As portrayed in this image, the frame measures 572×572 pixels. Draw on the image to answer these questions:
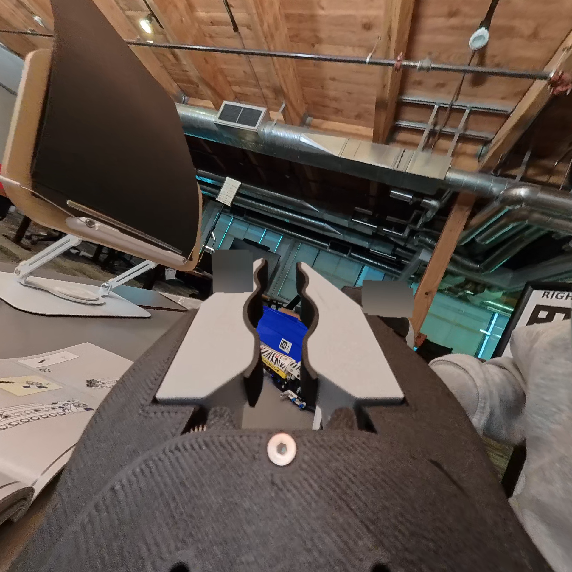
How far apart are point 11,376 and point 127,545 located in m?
0.247

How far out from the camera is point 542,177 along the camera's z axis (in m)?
2.641

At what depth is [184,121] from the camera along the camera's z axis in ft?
11.874

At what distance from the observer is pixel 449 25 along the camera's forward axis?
1983 millimetres

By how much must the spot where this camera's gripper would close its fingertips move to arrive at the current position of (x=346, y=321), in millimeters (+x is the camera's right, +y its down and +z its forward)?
(22, 27, -63)

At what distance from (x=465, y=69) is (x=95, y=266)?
5.083 meters

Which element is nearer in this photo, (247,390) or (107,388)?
(247,390)

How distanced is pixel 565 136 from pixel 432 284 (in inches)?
73.05

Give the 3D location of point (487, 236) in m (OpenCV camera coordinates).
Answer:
(2.320, -0.568, 2.767)

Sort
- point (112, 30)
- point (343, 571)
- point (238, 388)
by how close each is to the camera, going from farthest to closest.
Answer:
1. point (112, 30)
2. point (238, 388)
3. point (343, 571)

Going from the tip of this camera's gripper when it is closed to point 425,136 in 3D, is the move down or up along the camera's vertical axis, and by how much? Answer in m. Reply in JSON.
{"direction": "up", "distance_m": 1.605}

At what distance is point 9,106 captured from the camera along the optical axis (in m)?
4.905

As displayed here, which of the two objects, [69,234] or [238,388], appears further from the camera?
[69,234]

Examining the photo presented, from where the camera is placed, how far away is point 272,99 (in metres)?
3.553

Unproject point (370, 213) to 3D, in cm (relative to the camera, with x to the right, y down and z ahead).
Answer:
(165.1, -141.8, 470.9)

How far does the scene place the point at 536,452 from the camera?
257 millimetres

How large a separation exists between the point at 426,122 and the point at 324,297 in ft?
12.432

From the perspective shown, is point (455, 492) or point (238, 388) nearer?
point (455, 492)

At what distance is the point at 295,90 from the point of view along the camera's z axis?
3081 mm

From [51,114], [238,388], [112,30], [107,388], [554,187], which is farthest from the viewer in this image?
[554,187]

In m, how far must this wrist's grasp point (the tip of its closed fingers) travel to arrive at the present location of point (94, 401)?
0.209

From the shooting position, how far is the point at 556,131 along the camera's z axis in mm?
2363

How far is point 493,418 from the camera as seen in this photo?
32.4 centimetres

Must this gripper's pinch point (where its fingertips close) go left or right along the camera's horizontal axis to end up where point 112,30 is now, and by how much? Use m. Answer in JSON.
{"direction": "left", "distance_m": 0.335}

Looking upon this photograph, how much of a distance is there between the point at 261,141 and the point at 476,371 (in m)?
3.554

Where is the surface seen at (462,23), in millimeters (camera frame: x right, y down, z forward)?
(1419, -2115, 1933)

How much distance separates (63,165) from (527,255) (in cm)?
488.6
